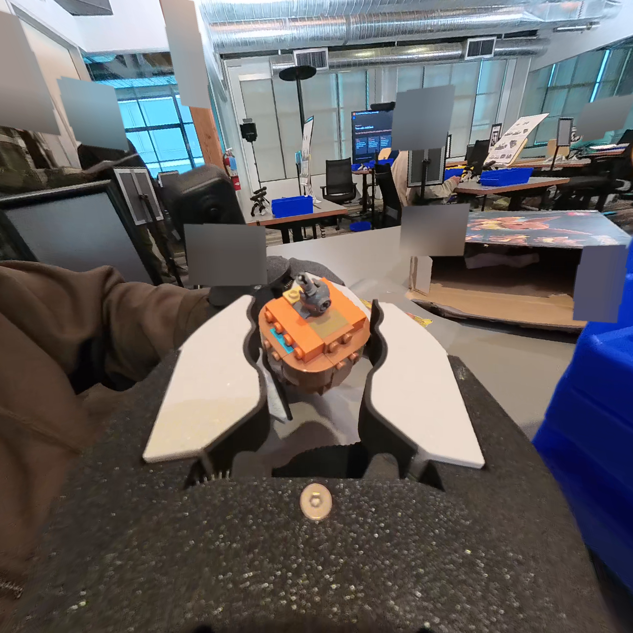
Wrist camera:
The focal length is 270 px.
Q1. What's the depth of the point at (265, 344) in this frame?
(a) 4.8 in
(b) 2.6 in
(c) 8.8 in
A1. (a) 4.8 in

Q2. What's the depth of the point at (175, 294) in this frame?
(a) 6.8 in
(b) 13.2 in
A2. (b) 13.2 in

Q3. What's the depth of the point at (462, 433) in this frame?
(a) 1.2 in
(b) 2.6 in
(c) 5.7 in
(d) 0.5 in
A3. (b) 2.6 in

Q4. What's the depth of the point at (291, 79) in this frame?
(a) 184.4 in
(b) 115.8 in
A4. (b) 115.8 in

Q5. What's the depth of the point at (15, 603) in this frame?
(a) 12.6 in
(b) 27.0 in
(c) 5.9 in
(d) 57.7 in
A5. (c) 5.9 in

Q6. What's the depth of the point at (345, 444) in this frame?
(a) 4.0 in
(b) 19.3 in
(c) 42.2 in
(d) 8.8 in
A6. (d) 8.8 in

